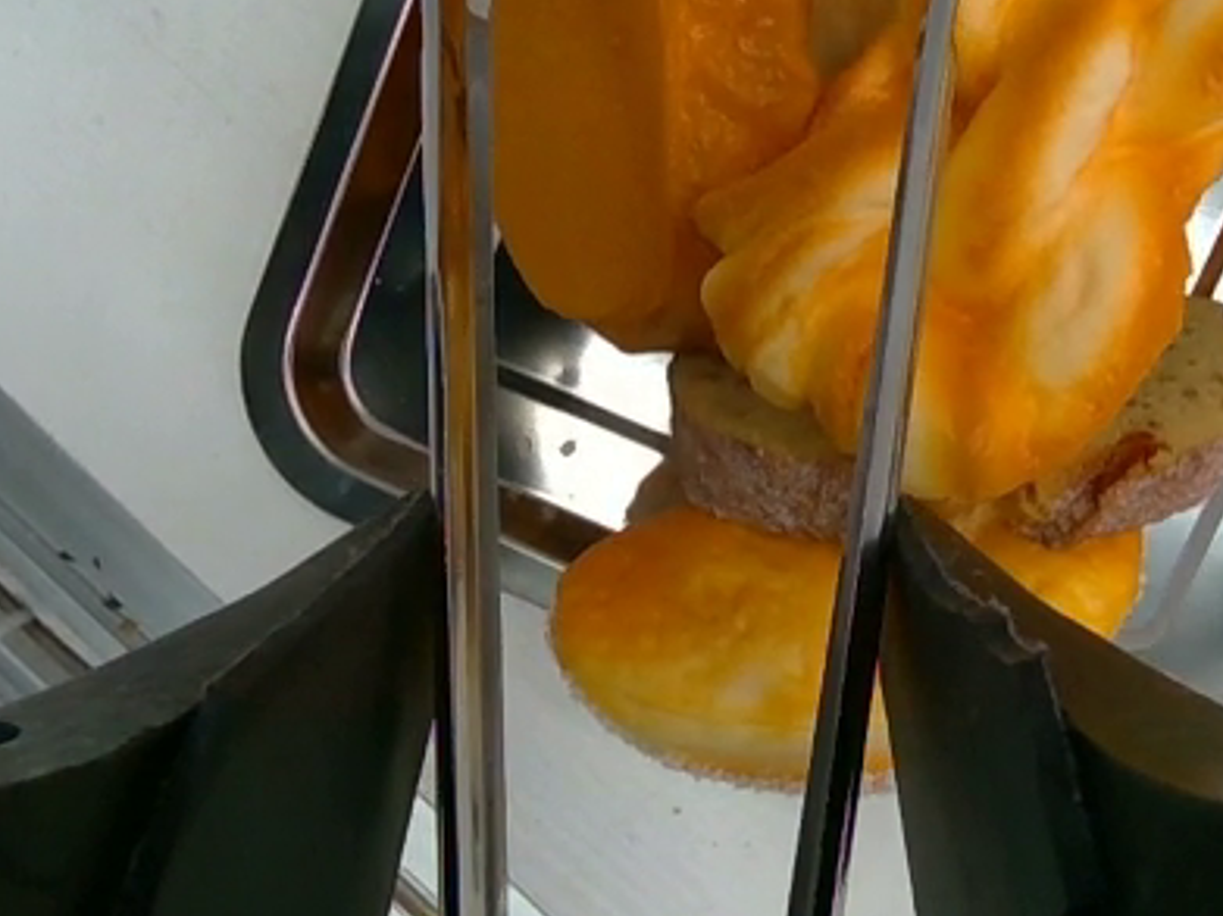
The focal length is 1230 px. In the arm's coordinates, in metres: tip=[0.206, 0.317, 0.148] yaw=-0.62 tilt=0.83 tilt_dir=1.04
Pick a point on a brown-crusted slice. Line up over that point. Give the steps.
Brown-crusted slice: at (752, 461)
Where the gripper would land: (719, 455)
Gap right in the picture ~ 0.006 m
Gap up in the picture ~ 0.000 m
Picture right, in the arm's axes = (cos(yaw), sin(yaw)) = (cos(-0.62), sin(-0.62)) = (0.814, -0.581)
Picture up, in the arm's axes = (-sin(yaw), cos(yaw)) = (0.581, 0.814)
Move = gap right * picture right + gap up * picture up = 0.006 * (0.814, -0.581) + 0.000 * (0.581, 0.814) = (0.005, -0.003) m
Goal = tip + move = (0.206, 0.317) + (0.005, -0.003) = (0.211, 0.314) m
Distance to move = sqrt(0.005**2 + (-0.003)**2) = 0.006 m
Lined up before the move (within 0.02 m)? 0.006 < 0.02, so yes
